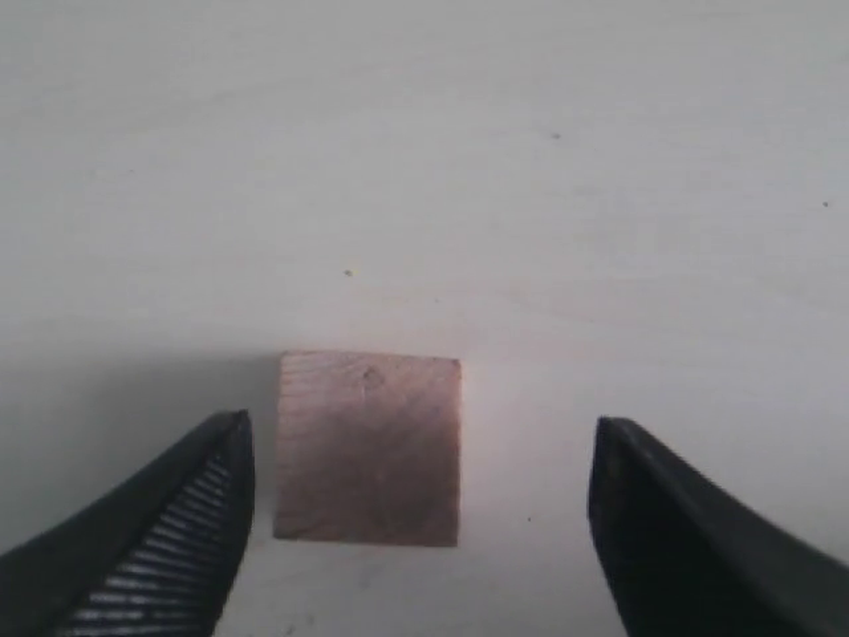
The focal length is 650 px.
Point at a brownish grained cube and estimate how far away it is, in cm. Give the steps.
Pixel: (369, 421)
Opposite edges: (366, 541), (371, 354)
Size in pixels = sqrt((371 - 366)^2 + (541 - 354)^2) = 187 px
Actual size: about 3.7 cm
Depth = focal length * actual size / size in pixels = 650 * 3.7 / 187 = 12.9 cm
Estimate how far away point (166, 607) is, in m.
0.084
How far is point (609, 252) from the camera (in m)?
0.175
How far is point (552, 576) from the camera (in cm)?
16.6
